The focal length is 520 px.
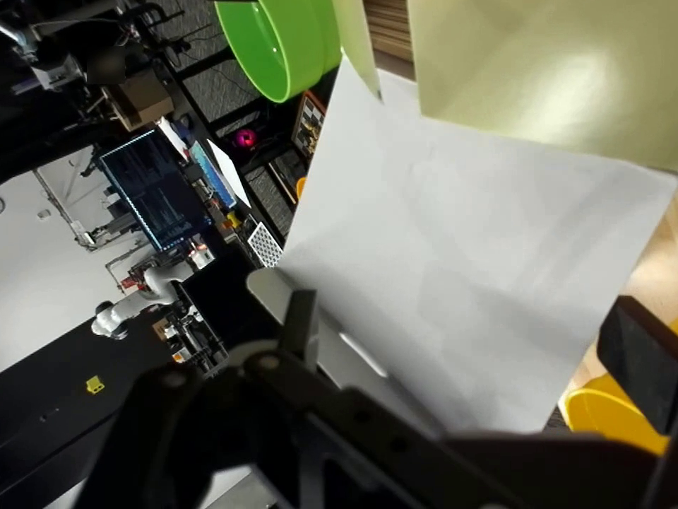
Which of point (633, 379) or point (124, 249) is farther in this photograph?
point (124, 249)

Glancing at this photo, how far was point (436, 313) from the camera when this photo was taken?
0.202m

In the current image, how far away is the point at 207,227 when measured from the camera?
2.484 metres

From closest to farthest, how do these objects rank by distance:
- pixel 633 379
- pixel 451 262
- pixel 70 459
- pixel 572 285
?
pixel 633 379
pixel 572 285
pixel 451 262
pixel 70 459

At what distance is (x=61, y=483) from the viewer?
17.750ft

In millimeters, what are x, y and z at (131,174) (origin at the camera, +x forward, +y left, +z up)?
(2354, 922, 357)

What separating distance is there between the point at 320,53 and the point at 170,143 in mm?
2404

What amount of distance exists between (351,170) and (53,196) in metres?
6.652

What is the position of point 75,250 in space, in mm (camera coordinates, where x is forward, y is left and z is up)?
(6040, 2975, 44)

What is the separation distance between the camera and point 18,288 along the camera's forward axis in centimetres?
582.3

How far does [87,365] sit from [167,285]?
3480 mm

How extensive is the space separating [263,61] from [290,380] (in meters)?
0.314

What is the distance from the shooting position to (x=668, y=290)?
14.12 inches

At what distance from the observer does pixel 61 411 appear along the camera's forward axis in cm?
552.3

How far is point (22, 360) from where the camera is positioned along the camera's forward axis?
18.154 feet

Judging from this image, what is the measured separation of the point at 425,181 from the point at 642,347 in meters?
0.099

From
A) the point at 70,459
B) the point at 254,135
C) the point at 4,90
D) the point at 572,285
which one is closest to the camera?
the point at 572,285

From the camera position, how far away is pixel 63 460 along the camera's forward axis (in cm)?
544.4

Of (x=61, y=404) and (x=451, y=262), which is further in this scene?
(x=61, y=404)

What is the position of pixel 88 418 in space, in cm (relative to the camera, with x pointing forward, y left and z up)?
(555.7, 260.8, -171.9)

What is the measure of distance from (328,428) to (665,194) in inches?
4.46

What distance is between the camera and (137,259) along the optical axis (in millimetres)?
6175

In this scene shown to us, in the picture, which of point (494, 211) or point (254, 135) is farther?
point (254, 135)
